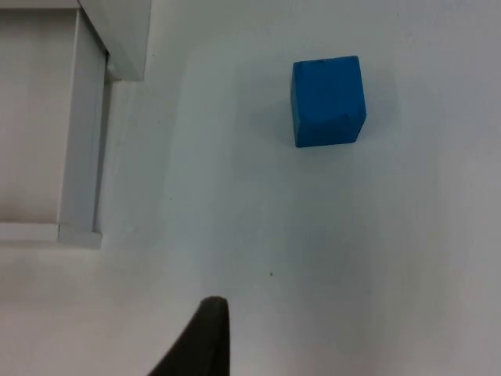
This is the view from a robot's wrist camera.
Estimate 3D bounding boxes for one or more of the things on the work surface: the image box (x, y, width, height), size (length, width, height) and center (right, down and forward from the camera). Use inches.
- blue cube: [291, 56, 75, 91], [2.0, 2.0, 2.0], [2.3, -2.5, 14.8] in

